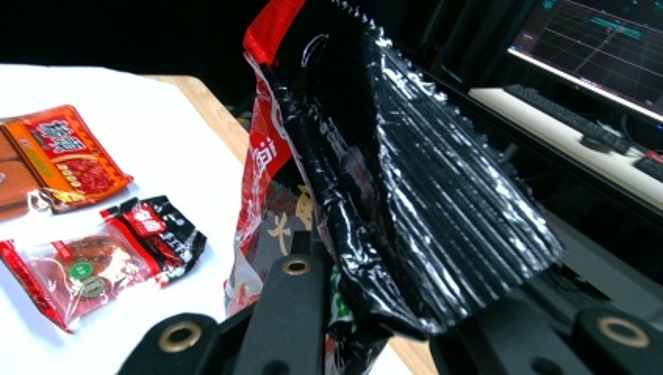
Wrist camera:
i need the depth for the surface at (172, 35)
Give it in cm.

Roughly 131.1 centimeters.

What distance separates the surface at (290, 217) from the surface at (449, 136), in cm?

They're about 7.2 centimeters apart.

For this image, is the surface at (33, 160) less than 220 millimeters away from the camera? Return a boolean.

False

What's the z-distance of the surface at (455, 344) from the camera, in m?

It's 0.066 meters away.

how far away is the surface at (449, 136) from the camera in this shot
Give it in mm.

73 millimeters or so.

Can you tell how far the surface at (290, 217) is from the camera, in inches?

Close to 5.0 inches.

